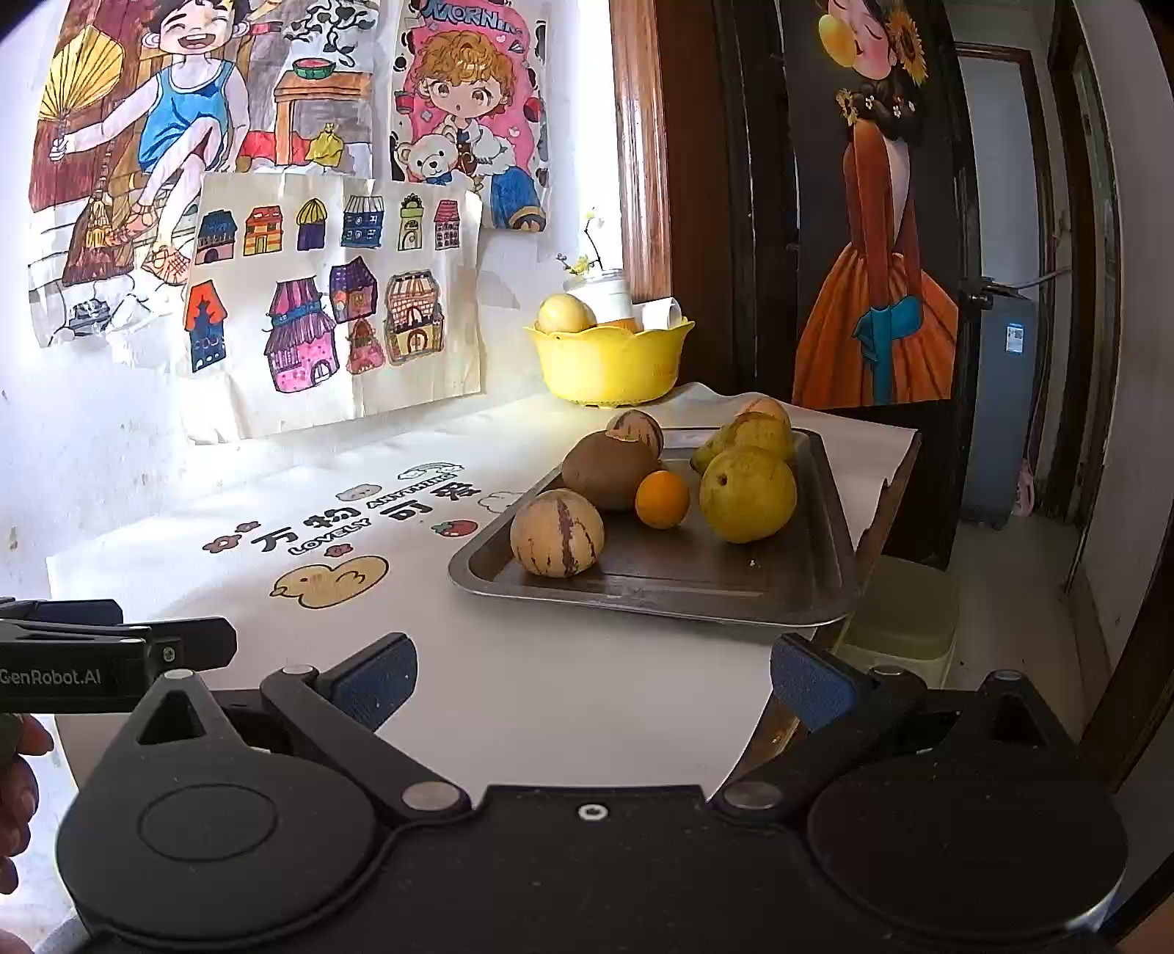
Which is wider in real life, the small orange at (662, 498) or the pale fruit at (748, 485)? the pale fruit
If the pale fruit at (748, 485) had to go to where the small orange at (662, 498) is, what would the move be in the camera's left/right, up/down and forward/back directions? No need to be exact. 4 cm to the left, then 1 cm down, then 5 cm forward
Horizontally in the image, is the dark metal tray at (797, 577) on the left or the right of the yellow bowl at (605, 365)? right
